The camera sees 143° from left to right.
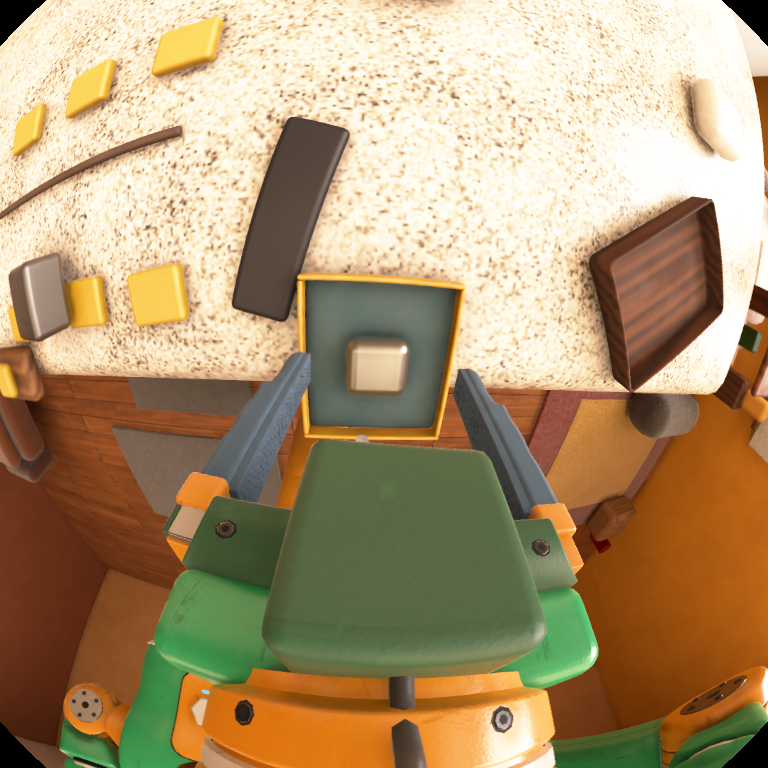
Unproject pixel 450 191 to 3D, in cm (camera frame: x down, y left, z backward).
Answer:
(-14.7, -5.1, -20.0)

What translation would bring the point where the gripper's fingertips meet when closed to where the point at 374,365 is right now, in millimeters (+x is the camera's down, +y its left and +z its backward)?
(-9, 7, -66)

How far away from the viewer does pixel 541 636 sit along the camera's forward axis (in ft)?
0.074

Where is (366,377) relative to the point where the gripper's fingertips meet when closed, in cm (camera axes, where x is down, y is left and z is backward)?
(0.0, 1.3, -7.0)

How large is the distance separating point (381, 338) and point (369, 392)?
0.146 ft

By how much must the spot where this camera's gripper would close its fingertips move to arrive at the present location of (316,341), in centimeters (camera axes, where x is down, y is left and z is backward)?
(-2.9, 5.4, -7.4)

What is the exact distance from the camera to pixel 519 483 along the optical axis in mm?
89

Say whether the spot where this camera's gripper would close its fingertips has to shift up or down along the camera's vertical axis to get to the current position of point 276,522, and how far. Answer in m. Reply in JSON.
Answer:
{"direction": "down", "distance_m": 0.034}

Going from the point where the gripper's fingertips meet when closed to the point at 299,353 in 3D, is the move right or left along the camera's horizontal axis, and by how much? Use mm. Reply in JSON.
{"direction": "left", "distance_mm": 45}

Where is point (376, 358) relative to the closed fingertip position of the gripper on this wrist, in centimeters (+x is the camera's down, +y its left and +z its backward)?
(-1.4, 0.6, -6.3)

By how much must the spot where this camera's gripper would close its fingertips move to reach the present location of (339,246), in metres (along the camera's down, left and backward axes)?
(-0.099, 0.034, -0.048)

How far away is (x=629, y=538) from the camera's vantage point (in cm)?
212.4

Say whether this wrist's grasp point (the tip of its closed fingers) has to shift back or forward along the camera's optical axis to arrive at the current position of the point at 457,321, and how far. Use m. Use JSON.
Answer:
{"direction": "forward", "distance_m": 0.060}

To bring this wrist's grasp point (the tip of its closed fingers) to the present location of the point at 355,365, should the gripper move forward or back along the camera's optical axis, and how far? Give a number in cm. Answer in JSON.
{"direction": "forward", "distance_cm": 6.5}

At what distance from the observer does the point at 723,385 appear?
1.061 meters

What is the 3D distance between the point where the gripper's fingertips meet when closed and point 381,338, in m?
0.071

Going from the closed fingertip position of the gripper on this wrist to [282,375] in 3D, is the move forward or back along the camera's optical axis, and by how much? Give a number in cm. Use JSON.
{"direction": "back", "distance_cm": 3.3}

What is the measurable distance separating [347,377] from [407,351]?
0.169ft

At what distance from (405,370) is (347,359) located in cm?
4.6

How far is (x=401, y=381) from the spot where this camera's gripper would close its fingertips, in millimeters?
77
